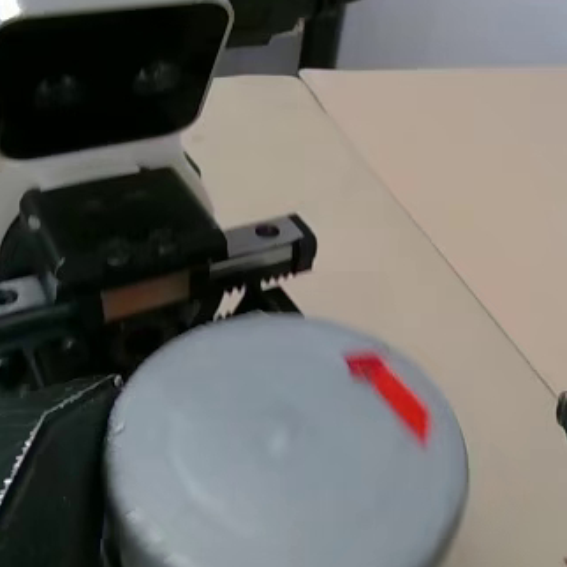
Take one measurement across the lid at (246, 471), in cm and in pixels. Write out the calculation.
Real span ≈ 4.6 cm
Endpoints: (106, 471), (465, 471)
Span in pixels = 465 − 106 = 359 px
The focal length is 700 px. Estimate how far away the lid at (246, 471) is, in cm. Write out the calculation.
Depth = focal length × real span / span in pixels = 700 × 4.6 / 359 = 9.0 cm
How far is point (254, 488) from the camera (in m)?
0.09
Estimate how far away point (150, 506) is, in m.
0.08
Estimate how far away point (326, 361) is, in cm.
10.2
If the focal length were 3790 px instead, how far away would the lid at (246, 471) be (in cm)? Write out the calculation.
Depth = focal length × real span / span in pixels = 3790 × 4.6 / 359 = 48.6 cm
